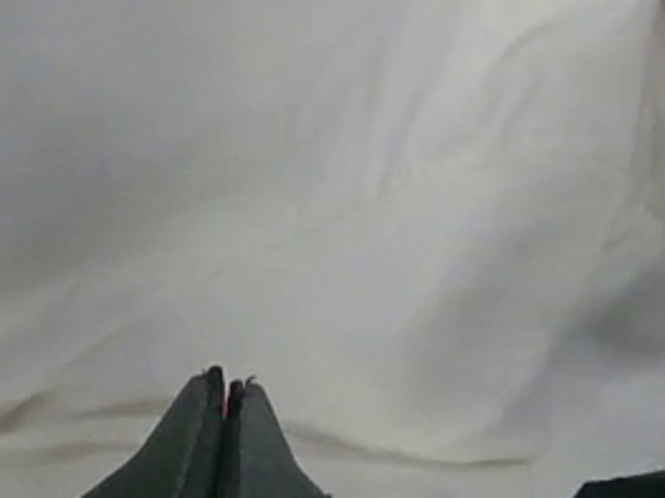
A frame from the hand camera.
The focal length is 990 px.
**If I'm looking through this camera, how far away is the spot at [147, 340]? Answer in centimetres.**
Somewhere near 24.7 centimeters.

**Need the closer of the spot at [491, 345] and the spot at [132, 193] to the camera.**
Should be the spot at [132, 193].

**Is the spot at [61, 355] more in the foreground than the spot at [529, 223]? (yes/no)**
Yes.

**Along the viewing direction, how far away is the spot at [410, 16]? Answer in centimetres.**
Looks like 28.7 centimeters.

